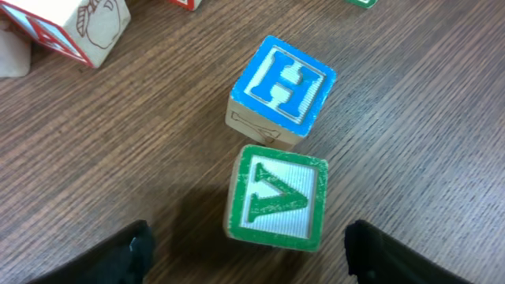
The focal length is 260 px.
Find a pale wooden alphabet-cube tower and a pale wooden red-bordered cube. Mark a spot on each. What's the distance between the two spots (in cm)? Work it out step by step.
Pale wooden alphabet-cube tower: pixel (286, 81), depth ≈ 9.0 cm
Pale wooden red-bordered cube: pixel (77, 27), depth ≈ 9.1 cm
Difference in the image plane ≈ 7.7 cm
Depth difference = 9.1 − 9.0 = 0.1 cm
Distance = √(difference in the image plane² + depth difference²) = √(7.7² + 0.1²) = 7.7 cm
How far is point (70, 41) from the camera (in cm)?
9.3
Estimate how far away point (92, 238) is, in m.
0.099
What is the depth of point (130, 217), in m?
0.103
